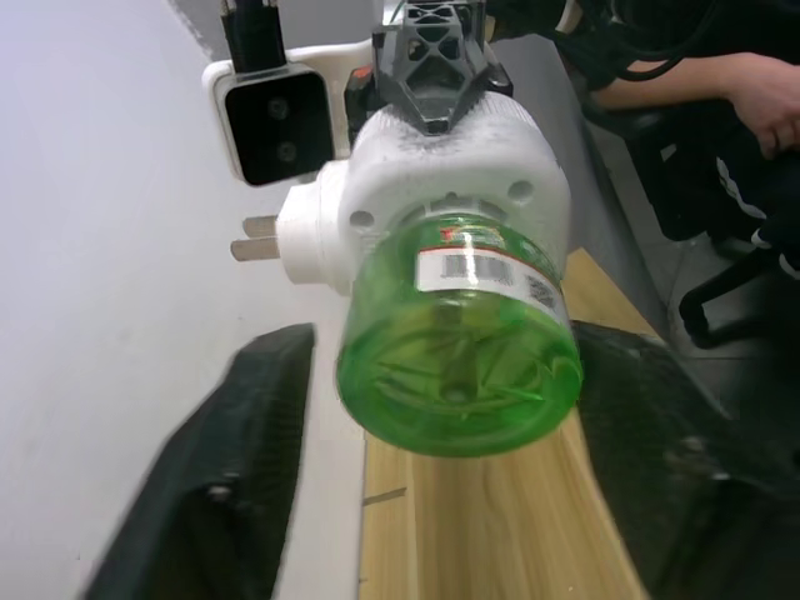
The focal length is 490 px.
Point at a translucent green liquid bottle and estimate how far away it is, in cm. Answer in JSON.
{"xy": [459, 365], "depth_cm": 8.9}
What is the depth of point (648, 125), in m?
0.83
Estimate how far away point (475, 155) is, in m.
0.11
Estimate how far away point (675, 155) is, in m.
0.89
